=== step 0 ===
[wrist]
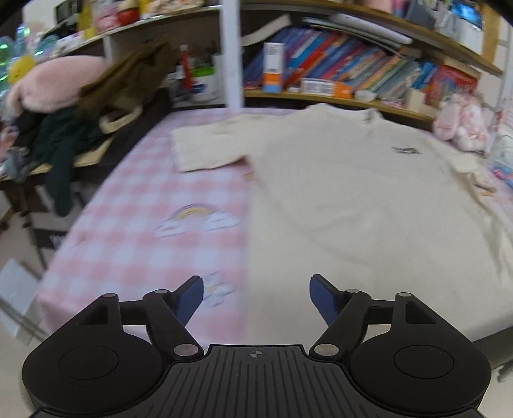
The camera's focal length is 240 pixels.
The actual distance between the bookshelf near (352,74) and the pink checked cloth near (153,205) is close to 64.5 centimeters.
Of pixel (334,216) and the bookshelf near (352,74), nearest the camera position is pixel (334,216).
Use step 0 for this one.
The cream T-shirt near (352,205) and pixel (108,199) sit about 35.5 centimeters from each other.
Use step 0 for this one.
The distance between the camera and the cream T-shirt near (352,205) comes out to 29.5 centimeters.
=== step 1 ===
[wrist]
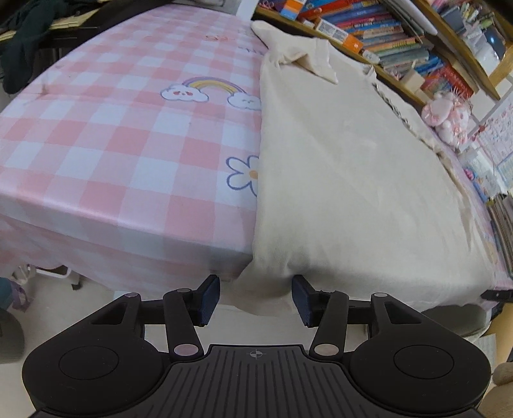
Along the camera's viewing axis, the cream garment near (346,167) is 21.2 centimeters out.
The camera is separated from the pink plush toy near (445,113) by 51.8 centimeters.
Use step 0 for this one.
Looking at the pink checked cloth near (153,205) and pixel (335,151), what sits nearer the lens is the pink checked cloth near (153,205).
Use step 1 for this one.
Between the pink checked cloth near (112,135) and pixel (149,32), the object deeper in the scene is pixel (149,32).
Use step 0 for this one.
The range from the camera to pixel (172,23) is 58.8 centimeters.
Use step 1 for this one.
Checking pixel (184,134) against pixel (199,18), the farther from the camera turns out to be pixel (199,18).
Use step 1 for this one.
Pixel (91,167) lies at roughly 12.3 centimeters from the camera.
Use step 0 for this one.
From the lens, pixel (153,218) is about 28.5 centimeters away.
